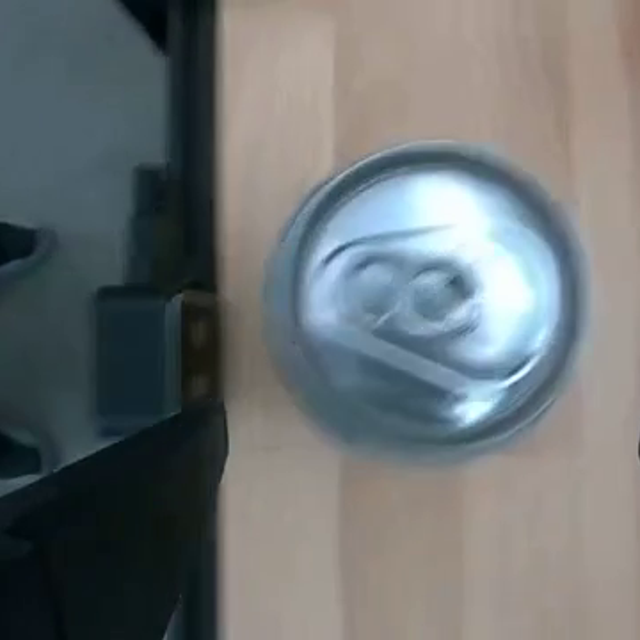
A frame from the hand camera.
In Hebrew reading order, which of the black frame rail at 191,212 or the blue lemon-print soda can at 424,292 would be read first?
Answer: The blue lemon-print soda can
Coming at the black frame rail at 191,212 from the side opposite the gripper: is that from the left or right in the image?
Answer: Left
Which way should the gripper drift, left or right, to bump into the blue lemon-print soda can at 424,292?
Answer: Right
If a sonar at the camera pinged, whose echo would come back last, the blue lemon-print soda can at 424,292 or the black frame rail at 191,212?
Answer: The black frame rail
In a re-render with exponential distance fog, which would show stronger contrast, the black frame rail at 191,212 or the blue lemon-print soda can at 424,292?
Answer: The blue lemon-print soda can
